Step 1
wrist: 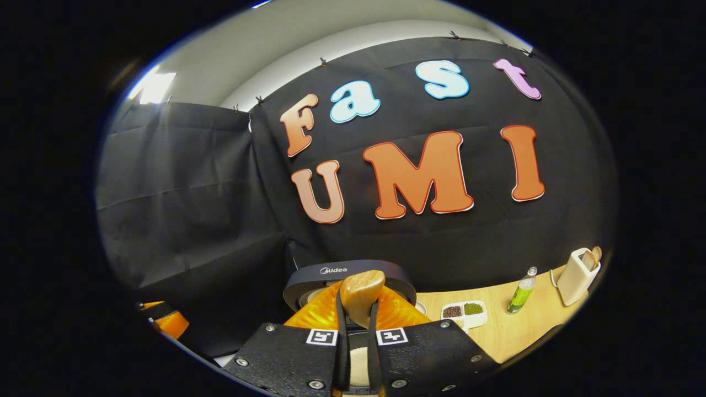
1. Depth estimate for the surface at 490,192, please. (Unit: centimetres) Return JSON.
{"result_cm": 49.5}
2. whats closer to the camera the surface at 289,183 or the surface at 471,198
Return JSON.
{"result": "surface at 471,198"}
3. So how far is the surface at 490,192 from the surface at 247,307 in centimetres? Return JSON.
{"result_cm": 124.7}
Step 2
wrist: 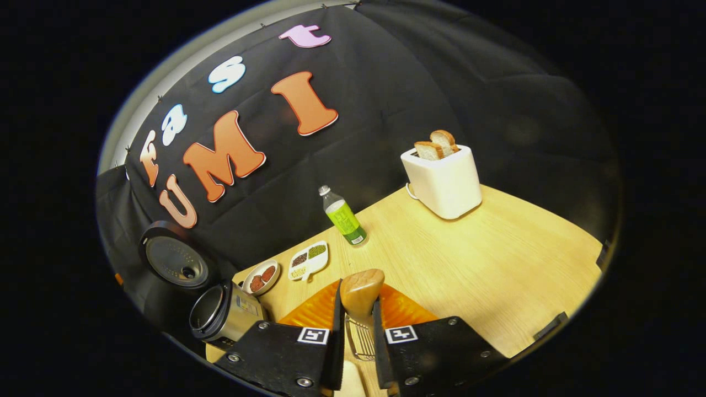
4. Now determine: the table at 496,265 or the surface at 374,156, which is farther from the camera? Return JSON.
{"result": "surface at 374,156"}
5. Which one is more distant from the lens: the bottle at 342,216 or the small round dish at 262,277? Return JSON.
{"result": "small round dish"}
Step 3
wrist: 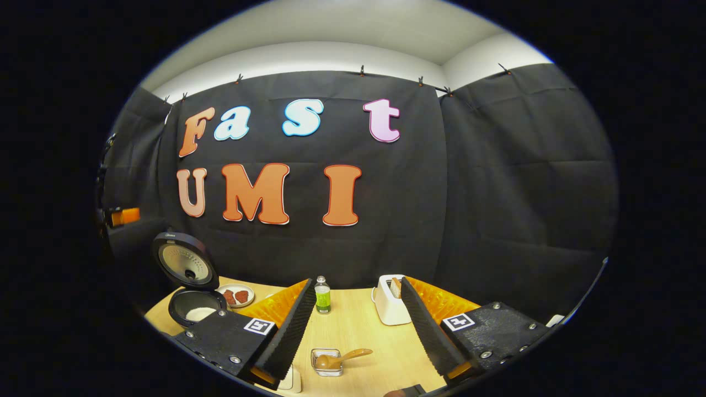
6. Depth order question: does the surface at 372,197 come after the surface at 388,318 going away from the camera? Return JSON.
{"result": true}
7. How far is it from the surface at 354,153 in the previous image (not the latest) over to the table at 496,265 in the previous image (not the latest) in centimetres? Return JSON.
{"result_cm": 61.7}
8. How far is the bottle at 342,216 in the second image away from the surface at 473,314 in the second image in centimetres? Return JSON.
{"result_cm": 39.4}
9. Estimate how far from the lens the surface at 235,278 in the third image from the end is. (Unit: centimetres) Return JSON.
{"result_cm": 64.7}
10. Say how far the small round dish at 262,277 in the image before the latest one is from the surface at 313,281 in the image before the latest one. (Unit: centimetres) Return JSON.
{"result_cm": 27.7}
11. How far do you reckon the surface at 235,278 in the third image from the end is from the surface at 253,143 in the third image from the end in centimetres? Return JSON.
{"result_cm": 93.6}
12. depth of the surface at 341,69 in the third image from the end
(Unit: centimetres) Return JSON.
{"result_cm": 66.3}
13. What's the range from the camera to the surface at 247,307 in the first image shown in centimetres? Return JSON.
{"result_cm": 63.6}
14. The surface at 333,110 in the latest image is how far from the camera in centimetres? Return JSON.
{"result_cm": 79.0}
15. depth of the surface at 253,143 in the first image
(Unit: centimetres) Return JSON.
{"result_cm": 97.6}
